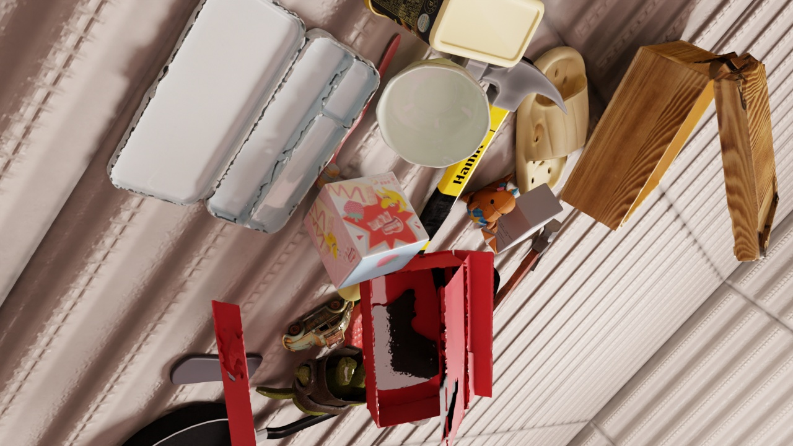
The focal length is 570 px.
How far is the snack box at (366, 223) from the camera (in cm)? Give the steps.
Endpoints: (343, 180), (387, 274)
True size ≈ 11.6 cm
Size in pixels = √((387 − 343)² + (274 − 180)²) = 104 px
Depth = focal length × true size / size in pixels = 570 × 11.6 / 104 = 63.6 cm
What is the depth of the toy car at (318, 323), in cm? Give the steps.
Endpoints: (283, 346), (354, 305)
True size ≈ 11.1 cm
Size in pixels = √((354 − 283)² + (346 − 305)²) = 82 px
Depth = focal length × true size / size in pixels = 570 × 11.1 / 82 = 77.2 cm
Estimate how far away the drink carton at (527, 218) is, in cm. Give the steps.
Endpoints: (486, 243), (553, 193)
True size ≈ 12.5 cm
Size in pixels = √((553 − 486)² + (243 − 193)²) = 84 px
Depth = focal length × true size / size in pixels = 570 × 12.5 / 84 = 84.8 cm
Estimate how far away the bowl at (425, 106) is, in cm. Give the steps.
Endpoints: (375, 114), (489, 115)
True size ≈ 12.0 cm
Size in pixels = √((489 − 375)² + (115 − 114)²) = 114 px
Depth = focal length × true size / size in pixels = 570 × 12.0 / 114 = 60.0 cm
